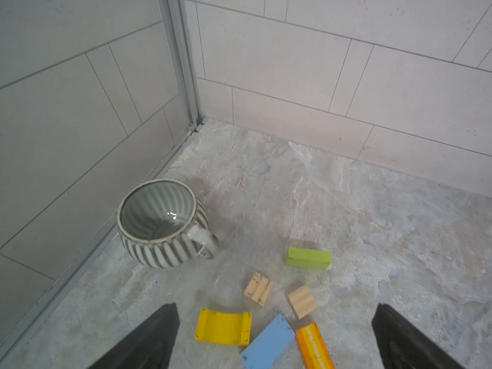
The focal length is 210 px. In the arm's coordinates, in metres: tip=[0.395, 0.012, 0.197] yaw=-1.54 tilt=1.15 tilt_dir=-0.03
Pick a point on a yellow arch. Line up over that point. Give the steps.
Yellow arch: pixel (222, 326)
Spot straight below the gripper: (253, 352)
Gap right in the image ≈ -0.038 m
Gap up in the image ≈ 0.024 m
Image right, in the arm's axes = (cos(yaw), sin(yaw)) = (cos(-1.54), sin(-1.54)) = (0.031, -1.000)
Image up, in the arm's axes = (-sin(yaw), cos(yaw)) = (1.000, 0.031)
Move = gap right × image right + gap up × image up = -0.038 × (0.031, -1.000) + 0.024 × (1.000, 0.031) = (0.023, 0.039) m
New position = tip + move = (0.395, 0.012) + (0.023, 0.039) = (0.418, 0.051) m
Length of the move = √(0.023² + 0.039²) = 0.045 m
Lined up before the move (within 0.02 m)? 0.045 ≥ 0.02, so no
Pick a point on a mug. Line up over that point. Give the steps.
Mug: pixel (162, 223)
Spot straight below the gripper: (253, 352)
Gap right in the image ≈ -0.140 m
Gap up in the image ≈ 0.141 m
Image right, in the arm's axes = (cos(yaw), sin(yaw)) = (cos(-1.54), sin(-1.54)) = (0.031, -1.000)
Image up, in the arm's axes = (-sin(yaw), cos(yaw)) = (1.000, 0.031)
Move = gap right × image right + gap up × image up = -0.140 × (0.031, -1.000) + 0.141 × (1.000, 0.031) = (0.137, 0.144) m
New position = tip + move = (0.395, 0.012) + (0.137, 0.144) = (0.532, 0.156) m
Length of the move = √(0.137² + 0.144²) = 0.199 m
Lined up before the move (within 0.02 m)? 0.199 ≥ 0.02, so no
